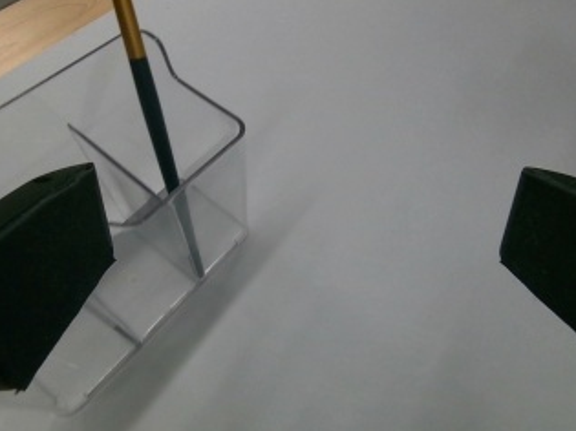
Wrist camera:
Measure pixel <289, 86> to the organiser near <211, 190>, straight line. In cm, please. 15.7
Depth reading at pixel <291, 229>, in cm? 22.9
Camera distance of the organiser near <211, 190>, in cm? 15.5
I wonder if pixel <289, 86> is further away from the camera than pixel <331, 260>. yes
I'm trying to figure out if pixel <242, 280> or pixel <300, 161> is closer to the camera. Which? pixel <242, 280>
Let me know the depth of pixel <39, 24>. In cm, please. 33.3
